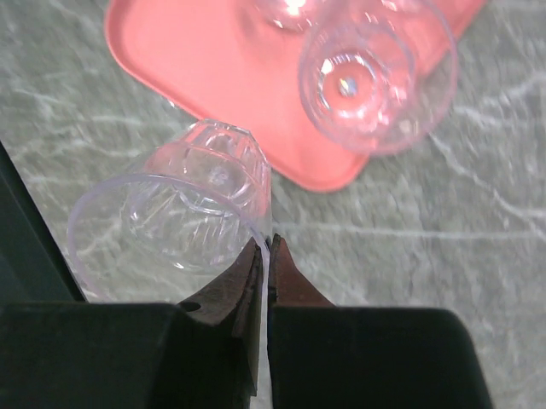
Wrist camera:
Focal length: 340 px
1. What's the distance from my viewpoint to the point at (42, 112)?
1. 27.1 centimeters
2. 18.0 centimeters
1
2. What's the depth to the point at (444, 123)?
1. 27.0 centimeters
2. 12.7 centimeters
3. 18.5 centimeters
1
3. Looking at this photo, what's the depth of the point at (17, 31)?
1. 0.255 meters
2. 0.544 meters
1
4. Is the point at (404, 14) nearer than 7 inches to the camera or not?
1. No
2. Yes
1
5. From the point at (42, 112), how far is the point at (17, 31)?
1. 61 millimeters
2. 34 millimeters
1
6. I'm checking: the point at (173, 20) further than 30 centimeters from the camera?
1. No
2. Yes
1
